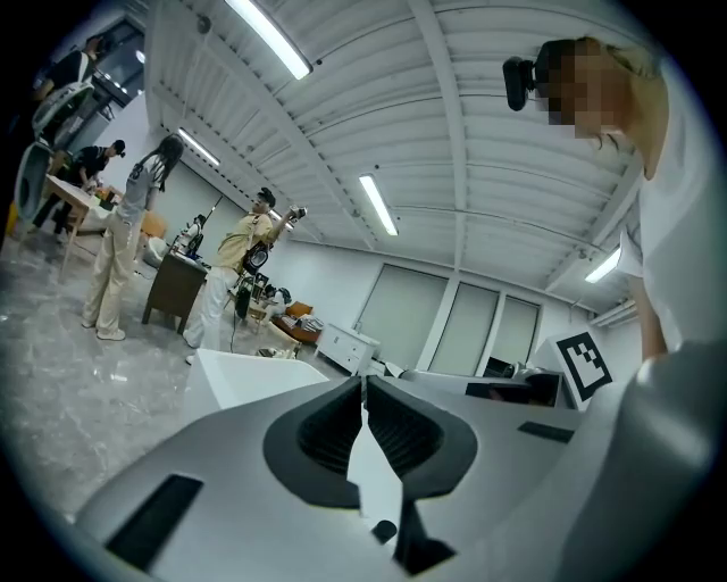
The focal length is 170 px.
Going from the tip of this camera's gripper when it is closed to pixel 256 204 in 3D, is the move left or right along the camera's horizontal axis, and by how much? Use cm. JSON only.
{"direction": "left", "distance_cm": 103.1}

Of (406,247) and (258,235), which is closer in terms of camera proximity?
(258,235)

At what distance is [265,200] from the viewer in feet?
4.540

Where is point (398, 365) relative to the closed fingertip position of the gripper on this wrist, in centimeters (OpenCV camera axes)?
(69.7, 140.1, 312.4)

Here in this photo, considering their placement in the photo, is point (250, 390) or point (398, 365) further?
point (398, 365)

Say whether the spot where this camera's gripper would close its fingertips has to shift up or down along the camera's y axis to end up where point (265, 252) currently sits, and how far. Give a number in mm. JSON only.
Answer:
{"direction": "up", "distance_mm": 411}

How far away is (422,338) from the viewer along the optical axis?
3.224 metres

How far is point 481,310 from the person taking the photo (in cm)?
286.9

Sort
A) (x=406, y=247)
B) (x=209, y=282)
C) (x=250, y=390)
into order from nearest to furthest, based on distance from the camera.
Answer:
1. (x=250, y=390)
2. (x=209, y=282)
3. (x=406, y=247)

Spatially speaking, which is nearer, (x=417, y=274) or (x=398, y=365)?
(x=398, y=365)

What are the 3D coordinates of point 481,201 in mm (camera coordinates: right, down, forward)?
(1501, -1157, 1775)

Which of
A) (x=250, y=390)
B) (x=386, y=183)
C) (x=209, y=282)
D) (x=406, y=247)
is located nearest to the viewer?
(x=250, y=390)

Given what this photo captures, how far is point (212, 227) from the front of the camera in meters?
3.786

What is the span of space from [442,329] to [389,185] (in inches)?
103.23

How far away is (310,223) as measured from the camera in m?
4.527

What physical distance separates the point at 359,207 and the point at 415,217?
42.34 inches

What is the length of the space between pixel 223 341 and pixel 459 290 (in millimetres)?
4059

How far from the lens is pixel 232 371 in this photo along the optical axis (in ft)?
2.156

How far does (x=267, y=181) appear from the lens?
10.558ft

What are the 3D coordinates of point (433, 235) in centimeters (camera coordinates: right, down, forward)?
(128.3, -103.6, 290.8)

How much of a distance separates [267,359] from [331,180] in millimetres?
2704

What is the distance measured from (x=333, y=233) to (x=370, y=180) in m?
2.966

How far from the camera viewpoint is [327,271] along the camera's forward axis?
184.51 inches

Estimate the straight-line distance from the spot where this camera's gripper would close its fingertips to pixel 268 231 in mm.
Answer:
1579

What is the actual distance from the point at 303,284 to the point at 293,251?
143.7cm

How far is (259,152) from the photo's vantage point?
2.402m

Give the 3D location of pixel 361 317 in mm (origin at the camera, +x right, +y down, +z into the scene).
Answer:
(-23, 574, 3883)
